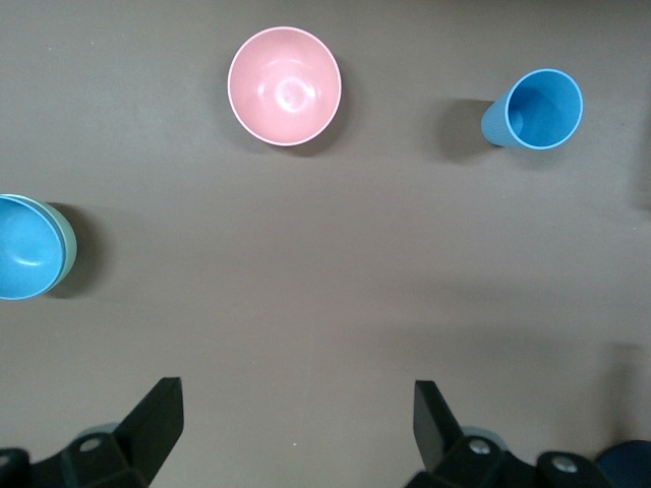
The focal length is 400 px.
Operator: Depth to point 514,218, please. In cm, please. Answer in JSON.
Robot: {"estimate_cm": 53.3}
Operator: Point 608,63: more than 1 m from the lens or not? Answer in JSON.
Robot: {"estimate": false}
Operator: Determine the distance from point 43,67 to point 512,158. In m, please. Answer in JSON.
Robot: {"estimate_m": 0.631}
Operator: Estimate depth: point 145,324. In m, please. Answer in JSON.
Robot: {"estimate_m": 0.560}
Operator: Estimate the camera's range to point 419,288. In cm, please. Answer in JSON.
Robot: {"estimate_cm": 54.8}
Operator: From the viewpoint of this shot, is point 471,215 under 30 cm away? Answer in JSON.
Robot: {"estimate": false}
